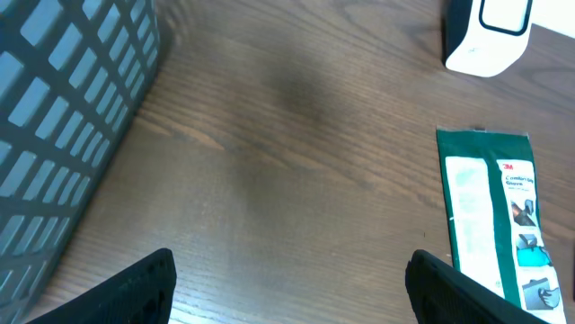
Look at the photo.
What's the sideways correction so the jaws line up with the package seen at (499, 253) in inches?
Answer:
right: 9.8 inches
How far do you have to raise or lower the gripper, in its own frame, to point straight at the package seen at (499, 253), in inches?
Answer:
down: 6.9 inches
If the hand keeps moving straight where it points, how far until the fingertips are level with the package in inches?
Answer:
7.5 inches
